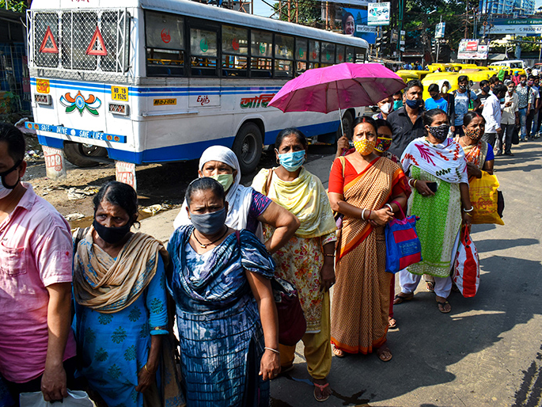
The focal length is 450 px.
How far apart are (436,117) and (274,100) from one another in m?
1.37

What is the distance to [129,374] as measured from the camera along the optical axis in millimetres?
2003

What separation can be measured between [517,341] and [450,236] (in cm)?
96

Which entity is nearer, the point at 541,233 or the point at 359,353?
the point at 359,353

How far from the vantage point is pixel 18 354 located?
1.86 metres

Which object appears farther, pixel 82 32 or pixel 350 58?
pixel 350 58

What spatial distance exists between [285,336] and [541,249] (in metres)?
4.49

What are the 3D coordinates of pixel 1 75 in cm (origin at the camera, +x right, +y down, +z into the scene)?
(-695, -330, 1141)

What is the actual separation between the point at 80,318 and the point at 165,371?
0.48 m

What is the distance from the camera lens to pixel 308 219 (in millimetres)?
2662

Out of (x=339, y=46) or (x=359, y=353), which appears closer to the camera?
(x=359, y=353)

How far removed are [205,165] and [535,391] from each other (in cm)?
263

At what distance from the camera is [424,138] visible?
3.88 meters

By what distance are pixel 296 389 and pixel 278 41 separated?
7317 mm

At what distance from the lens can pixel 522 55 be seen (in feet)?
176

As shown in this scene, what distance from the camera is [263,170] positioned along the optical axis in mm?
2871

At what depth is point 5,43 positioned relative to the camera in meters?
11.5

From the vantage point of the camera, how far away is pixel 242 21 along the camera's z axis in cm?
760

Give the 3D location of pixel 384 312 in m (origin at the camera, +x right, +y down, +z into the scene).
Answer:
(0.81, 0.77, 3.19)

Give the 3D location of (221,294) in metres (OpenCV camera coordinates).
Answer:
(-0.22, 0.40, 1.97)

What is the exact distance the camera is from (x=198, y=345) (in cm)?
202

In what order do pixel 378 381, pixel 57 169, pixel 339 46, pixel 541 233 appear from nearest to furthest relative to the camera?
pixel 378 381 → pixel 541 233 → pixel 57 169 → pixel 339 46

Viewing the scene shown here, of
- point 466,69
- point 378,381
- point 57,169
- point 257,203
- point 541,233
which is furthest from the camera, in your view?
point 466,69
